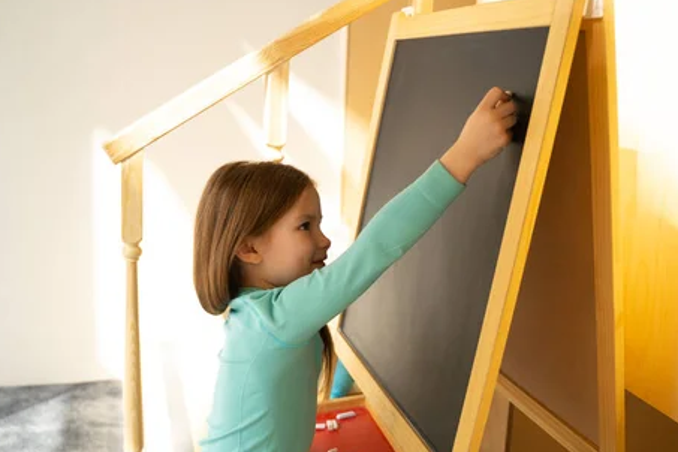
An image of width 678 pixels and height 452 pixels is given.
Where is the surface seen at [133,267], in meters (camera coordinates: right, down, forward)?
(-0.50, 0.10, 1.57)

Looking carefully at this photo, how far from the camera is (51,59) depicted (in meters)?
2.39

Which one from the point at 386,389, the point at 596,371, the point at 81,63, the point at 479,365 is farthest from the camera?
the point at 81,63

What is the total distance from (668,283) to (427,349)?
1.34ft

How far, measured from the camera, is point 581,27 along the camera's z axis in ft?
2.82

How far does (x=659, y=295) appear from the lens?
1029 millimetres

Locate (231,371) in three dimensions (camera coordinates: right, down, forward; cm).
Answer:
(-18, 25, 111)

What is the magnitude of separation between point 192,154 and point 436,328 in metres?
1.74

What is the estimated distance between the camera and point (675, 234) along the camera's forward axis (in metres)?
0.99

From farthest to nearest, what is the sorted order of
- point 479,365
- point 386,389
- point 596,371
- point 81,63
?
point 81,63, point 386,389, point 596,371, point 479,365

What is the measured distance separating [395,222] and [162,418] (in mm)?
1860

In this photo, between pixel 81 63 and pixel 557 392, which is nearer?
pixel 557 392

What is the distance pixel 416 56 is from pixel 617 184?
55 centimetres

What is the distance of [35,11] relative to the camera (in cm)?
235

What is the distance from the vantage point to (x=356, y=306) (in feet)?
4.64

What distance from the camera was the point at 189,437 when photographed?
2372 mm

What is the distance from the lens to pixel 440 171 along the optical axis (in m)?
0.93

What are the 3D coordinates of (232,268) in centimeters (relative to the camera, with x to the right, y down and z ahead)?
(-20, 8, 118)

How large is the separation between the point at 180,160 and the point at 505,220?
6.21ft

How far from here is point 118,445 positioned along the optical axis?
7.21ft

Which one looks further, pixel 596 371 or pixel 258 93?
pixel 258 93

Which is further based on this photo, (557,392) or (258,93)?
(258,93)

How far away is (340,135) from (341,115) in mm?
83
